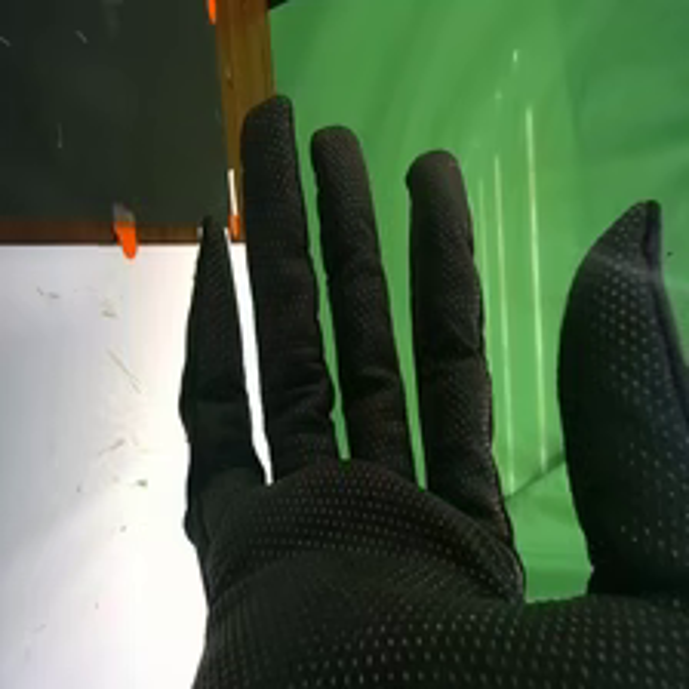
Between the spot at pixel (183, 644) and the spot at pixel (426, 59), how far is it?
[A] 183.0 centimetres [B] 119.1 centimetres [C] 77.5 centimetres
B
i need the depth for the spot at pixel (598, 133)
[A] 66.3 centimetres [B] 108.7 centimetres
B
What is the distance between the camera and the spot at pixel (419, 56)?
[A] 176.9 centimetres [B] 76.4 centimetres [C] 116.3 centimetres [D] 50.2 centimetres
C
